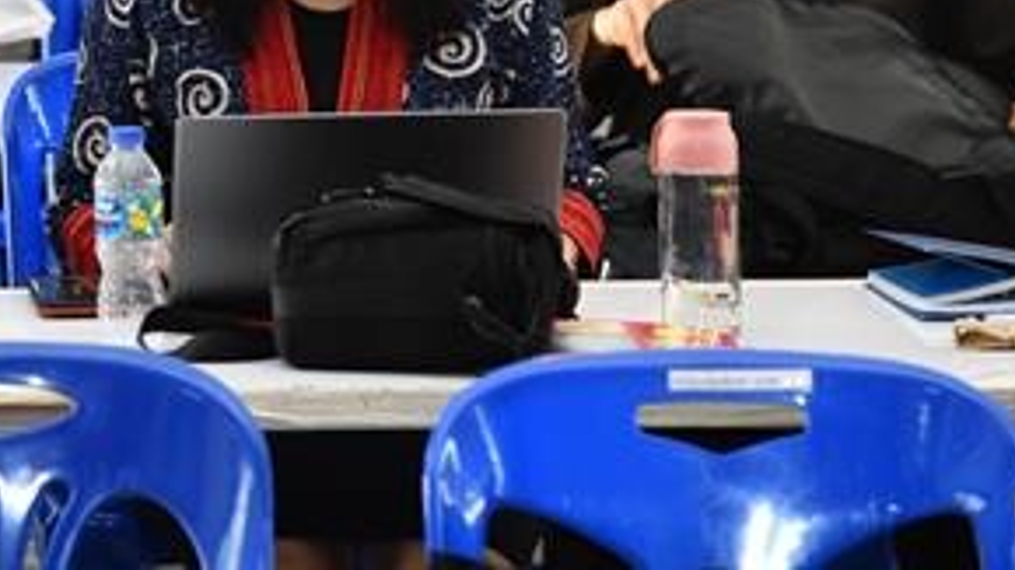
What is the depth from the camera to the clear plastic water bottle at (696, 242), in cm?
379.7
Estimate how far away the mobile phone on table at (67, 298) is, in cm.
389.6
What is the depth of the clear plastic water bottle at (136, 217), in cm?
387.1
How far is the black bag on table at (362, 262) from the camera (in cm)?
357.6
